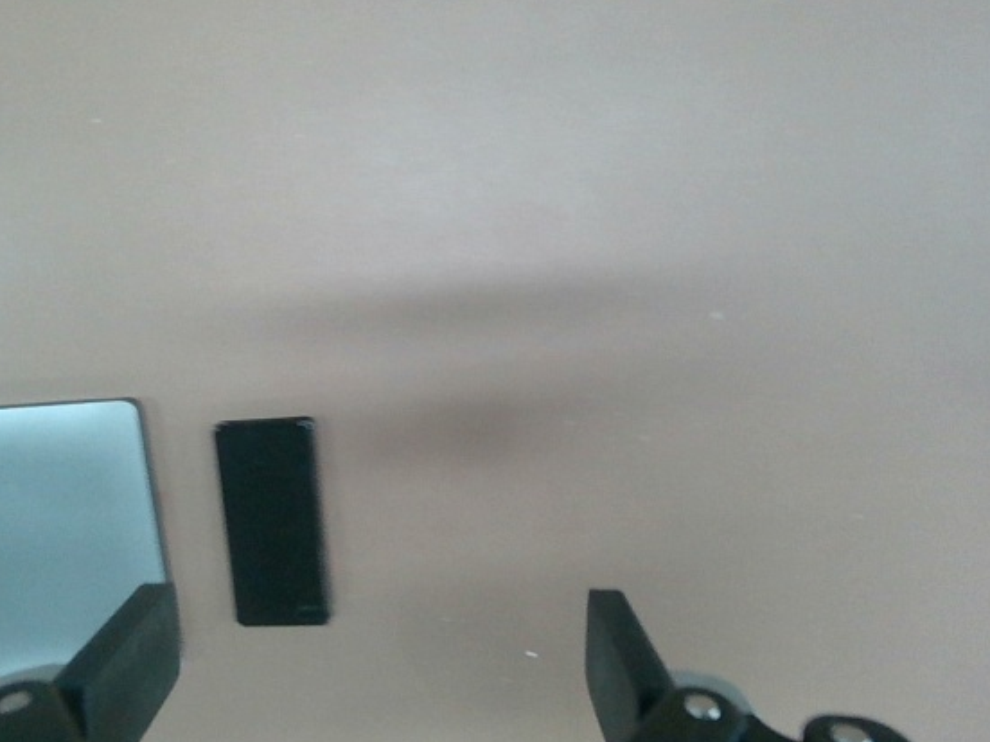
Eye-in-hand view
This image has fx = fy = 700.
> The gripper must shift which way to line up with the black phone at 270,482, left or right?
left
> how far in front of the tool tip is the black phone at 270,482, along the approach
Estimated 0.332 m.
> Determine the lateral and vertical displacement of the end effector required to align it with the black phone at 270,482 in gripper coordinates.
Move the gripper 0.105 m to the left and 0.074 m down.
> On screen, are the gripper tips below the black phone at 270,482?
Yes.
